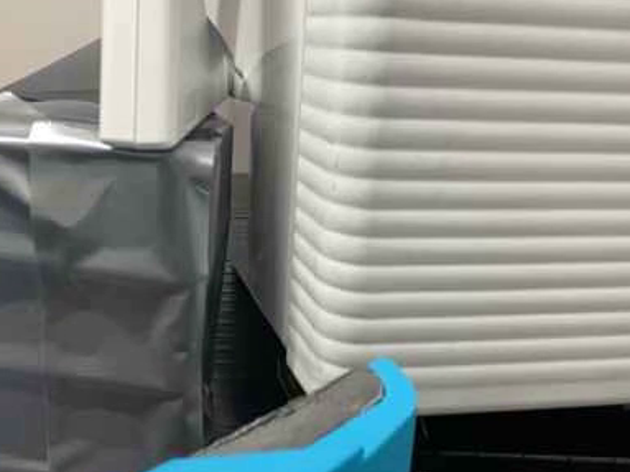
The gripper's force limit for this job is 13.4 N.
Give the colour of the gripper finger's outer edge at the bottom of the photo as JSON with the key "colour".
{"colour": "blue"}
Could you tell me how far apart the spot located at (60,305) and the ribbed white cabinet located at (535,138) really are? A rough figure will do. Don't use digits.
one hundred forty millimetres
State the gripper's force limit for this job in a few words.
13.4 N
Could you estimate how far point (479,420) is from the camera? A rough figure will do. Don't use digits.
two hundred eighty-three millimetres
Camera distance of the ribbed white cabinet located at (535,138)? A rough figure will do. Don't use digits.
one hundred eighty-seven millimetres
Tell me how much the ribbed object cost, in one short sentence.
I can't tell its price from a photo.
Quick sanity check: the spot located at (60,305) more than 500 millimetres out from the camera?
no
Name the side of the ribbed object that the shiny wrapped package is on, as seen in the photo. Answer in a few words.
on its left
